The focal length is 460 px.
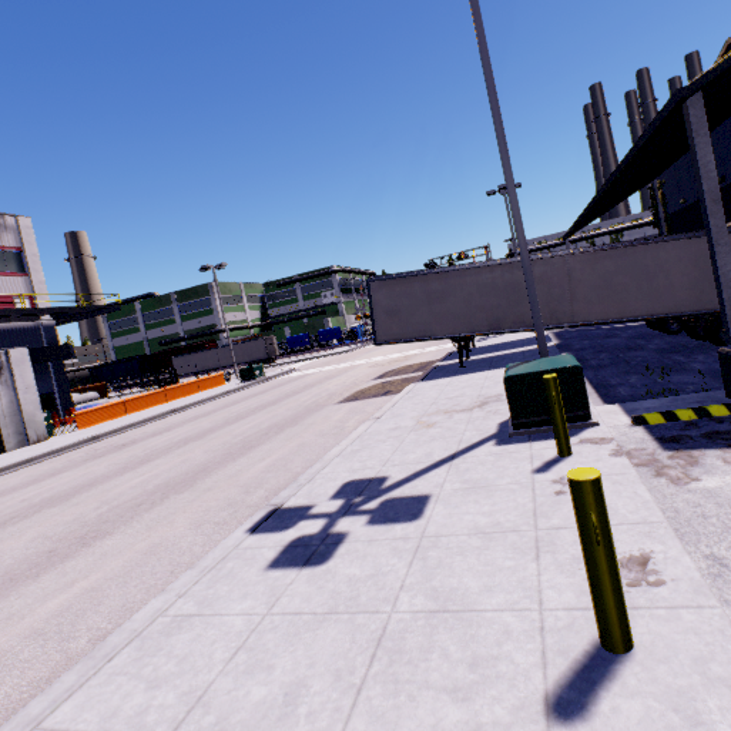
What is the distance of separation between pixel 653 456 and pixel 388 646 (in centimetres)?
467

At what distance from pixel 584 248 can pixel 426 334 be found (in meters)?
6.61

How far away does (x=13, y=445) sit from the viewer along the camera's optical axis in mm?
23348

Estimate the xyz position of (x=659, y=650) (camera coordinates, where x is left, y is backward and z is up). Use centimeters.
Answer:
(-193, -301, -185)

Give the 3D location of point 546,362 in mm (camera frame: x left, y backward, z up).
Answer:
(-3382, -8304, 71)

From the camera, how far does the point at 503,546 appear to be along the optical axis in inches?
184

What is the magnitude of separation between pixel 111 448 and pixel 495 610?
18.8m

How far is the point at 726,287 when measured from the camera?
787 centimetres

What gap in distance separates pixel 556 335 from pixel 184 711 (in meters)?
26.7

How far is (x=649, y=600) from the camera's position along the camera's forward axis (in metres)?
3.46

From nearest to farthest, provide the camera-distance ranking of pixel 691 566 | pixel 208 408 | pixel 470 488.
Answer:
pixel 691 566 → pixel 470 488 → pixel 208 408

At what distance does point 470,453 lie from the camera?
7.65 meters

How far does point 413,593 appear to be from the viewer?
4.28 metres

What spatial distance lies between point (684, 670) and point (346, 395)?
54.4ft

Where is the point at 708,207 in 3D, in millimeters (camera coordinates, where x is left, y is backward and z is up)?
(-6255, -7743, 2882)

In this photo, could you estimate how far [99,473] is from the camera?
14423 millimetres

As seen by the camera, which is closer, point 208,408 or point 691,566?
point 691,566

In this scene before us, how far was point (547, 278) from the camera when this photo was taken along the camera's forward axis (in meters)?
16.3

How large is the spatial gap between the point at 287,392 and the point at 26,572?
17.4m

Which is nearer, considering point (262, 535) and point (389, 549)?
point (389, 549)

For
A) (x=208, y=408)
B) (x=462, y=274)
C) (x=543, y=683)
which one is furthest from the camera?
(x=208, y=408)

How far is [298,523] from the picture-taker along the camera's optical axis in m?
6.47

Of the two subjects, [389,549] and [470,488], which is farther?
[470,488]
